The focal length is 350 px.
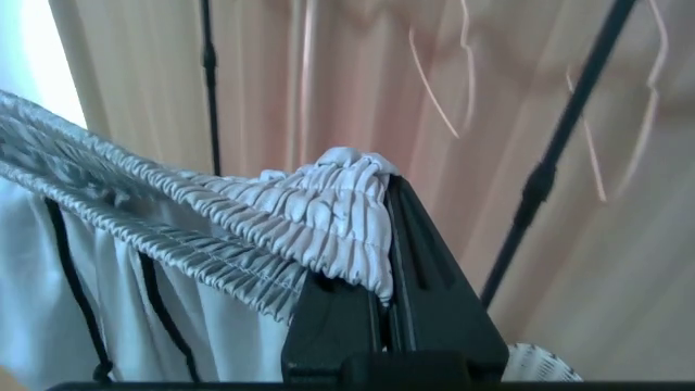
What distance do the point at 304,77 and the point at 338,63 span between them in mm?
93

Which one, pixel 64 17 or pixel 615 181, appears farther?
pixel 64 17

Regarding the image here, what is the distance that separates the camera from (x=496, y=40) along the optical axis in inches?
23.84

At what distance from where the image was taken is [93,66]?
3.852 ft

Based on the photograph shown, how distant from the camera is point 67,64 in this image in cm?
123.2

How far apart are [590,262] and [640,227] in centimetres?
11.5

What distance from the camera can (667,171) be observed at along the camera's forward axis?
0.58 meters

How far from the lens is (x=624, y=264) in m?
0.69

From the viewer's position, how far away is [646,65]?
0.53 meters

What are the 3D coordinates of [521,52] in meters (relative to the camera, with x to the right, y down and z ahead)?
(0.298, -0.245, 0.592)

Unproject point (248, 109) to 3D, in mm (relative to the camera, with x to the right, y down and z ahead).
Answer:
(-256, -230, 920)

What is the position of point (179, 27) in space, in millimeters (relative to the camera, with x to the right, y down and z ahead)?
(-434, -442, 911)

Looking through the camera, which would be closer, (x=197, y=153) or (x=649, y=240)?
(x=649, y=240)

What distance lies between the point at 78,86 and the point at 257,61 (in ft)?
2.96

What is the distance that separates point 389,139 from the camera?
777mm

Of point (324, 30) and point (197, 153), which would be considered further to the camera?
point (197, 153)

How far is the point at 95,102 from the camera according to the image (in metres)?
1.28

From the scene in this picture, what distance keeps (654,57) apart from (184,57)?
100.9 cm

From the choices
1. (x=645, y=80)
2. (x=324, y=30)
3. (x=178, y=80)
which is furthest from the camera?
(x=178, y=80)

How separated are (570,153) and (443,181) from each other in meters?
0.25

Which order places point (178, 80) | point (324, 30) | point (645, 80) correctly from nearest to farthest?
1. point (645, 80)
2. point (324, 30)
3. point (178, 80)

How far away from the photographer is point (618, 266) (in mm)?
695

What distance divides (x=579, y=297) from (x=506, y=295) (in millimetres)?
150
